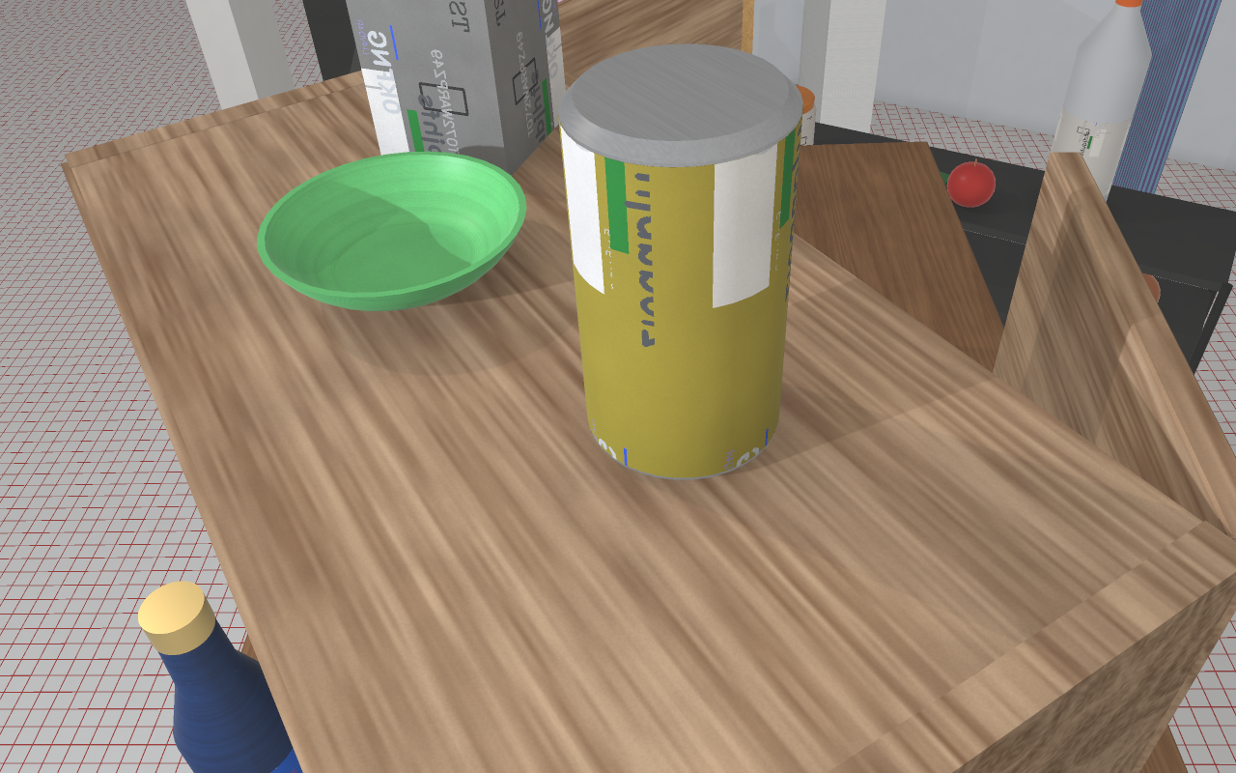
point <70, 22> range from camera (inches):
158.2
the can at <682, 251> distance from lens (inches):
10.5
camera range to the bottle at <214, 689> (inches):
19.5
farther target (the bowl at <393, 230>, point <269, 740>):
point <269, 740>
